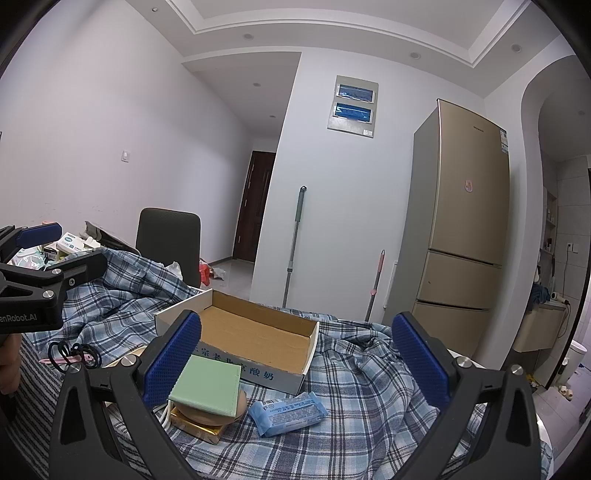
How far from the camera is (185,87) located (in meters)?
1.780

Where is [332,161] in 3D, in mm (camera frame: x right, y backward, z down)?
(256, -1449, -574)

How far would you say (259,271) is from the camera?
5.122ft

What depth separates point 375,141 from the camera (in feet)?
4.557

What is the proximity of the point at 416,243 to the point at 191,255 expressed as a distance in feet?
4.043

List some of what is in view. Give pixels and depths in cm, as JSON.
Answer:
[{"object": "open cardboard box", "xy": [255, 336], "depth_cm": 39.6}, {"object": "crinkled blue tissue pack", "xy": [287, 411], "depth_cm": 19.7}]

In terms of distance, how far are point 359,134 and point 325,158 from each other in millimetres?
304

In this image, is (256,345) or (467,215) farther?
(467,215)

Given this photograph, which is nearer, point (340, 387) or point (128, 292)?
point (340, 387)

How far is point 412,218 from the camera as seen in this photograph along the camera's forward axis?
124.1 cm

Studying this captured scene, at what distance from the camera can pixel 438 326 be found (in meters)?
0.936

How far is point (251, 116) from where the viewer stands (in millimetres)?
3122

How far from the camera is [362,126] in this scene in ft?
4.560

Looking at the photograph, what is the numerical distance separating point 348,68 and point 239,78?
4.317 feet

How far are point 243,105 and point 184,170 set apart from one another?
4.317 ft

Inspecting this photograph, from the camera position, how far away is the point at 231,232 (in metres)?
4.153

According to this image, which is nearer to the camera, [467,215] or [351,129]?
[467,215]

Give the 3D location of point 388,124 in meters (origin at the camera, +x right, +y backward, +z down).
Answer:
(0.674, -1.360, -0.873)
